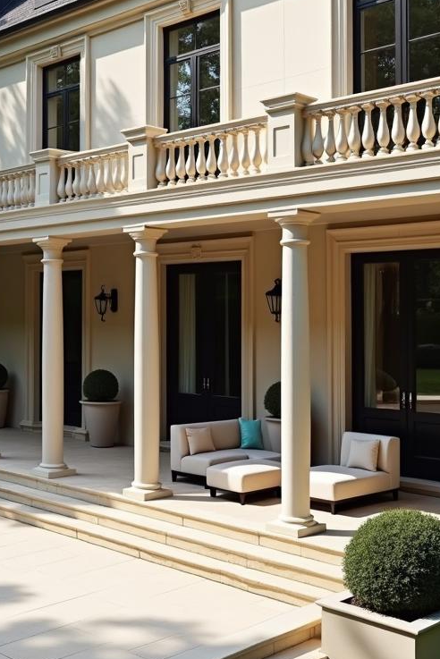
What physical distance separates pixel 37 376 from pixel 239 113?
7901 millimetres

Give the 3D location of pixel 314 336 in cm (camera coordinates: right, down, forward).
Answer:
(134, 9, 1266)

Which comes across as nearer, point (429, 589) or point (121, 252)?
point (429, 589)

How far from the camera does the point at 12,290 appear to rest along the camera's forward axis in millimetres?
18473

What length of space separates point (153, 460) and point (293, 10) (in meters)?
6.40

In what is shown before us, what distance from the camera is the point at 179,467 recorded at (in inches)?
496

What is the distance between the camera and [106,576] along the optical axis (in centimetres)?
980

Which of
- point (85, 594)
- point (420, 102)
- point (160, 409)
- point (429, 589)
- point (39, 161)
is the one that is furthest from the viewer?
point (160, 409)

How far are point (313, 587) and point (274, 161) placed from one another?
14.7ft

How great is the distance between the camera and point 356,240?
1210 cm

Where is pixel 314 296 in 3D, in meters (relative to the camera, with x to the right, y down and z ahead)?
(1.35, -0.48, 12.70)

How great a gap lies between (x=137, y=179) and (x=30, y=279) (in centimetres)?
696

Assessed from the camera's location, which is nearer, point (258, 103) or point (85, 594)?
point (85, 594)

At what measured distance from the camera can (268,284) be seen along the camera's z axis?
13.3 metres

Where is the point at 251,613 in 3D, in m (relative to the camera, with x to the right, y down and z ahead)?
(0.29, 2.63, 8.61)

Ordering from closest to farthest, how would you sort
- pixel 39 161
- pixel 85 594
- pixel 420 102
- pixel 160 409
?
1. pixel 85 594
2. pixel 420 102
3. pixel 39 161
4. pixel 160 409

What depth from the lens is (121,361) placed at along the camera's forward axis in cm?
1604

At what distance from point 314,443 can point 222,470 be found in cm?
176

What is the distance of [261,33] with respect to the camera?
12282mm

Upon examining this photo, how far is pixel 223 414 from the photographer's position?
1458 centimetres

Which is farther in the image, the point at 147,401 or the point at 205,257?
the point at 205,257

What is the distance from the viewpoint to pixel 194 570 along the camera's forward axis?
9914 mm

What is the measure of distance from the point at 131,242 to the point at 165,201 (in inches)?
164
